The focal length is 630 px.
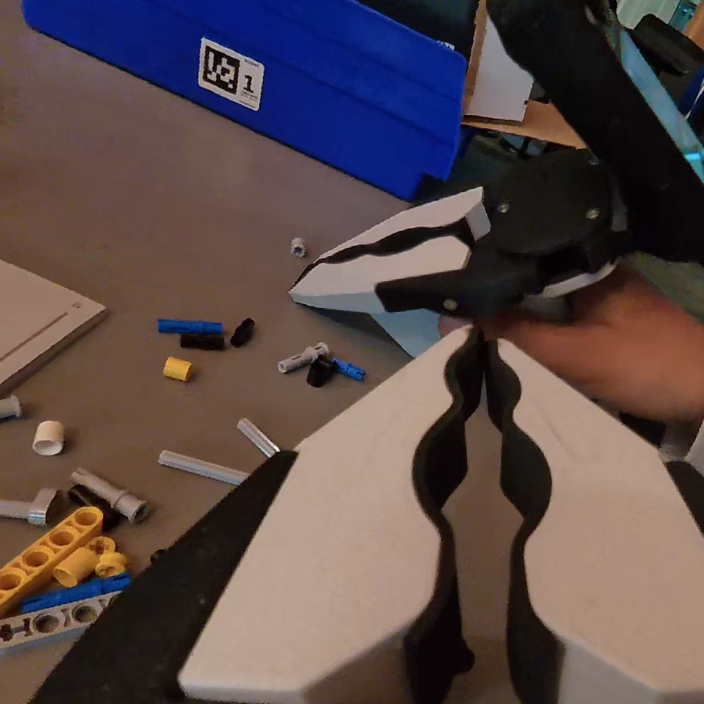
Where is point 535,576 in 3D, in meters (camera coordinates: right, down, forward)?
(0.022, 0.027, 0.071)

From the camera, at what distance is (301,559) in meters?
0.080

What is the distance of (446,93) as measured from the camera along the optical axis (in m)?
0.397

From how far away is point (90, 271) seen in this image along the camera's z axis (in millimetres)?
296

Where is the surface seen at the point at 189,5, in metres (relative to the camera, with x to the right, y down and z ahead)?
(-0.087, -0.204, 0.428)

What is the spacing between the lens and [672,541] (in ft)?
0.236

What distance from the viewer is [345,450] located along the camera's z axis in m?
0.098

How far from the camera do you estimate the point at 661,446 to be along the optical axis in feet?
0.931

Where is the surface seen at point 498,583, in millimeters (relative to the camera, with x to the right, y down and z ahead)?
(54, 84, 217)

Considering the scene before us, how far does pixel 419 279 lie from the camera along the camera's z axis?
254 millimetres

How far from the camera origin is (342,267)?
0.958 feet

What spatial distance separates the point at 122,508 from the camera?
20.3 cm
